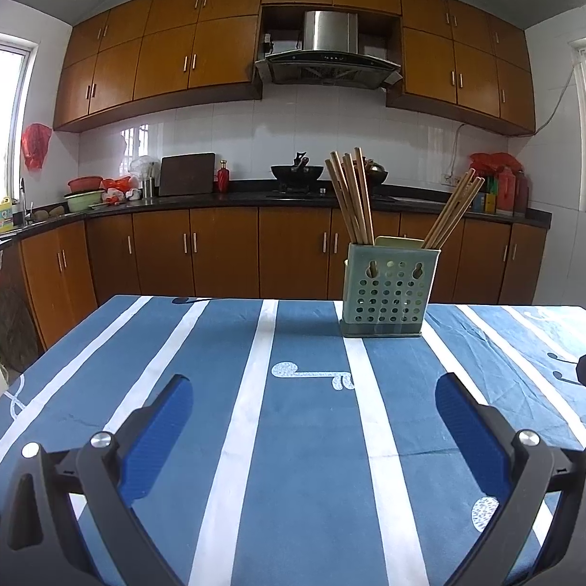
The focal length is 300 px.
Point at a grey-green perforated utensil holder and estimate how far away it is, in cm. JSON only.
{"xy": [389, 276], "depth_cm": 40.5}
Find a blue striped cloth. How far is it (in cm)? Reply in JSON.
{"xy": [315, 469], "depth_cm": 21.9}
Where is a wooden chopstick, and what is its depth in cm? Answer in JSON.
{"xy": [357, 172], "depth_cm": 32.3}
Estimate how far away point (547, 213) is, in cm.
153.8
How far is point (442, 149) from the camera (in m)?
1.88
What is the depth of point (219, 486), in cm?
19.2
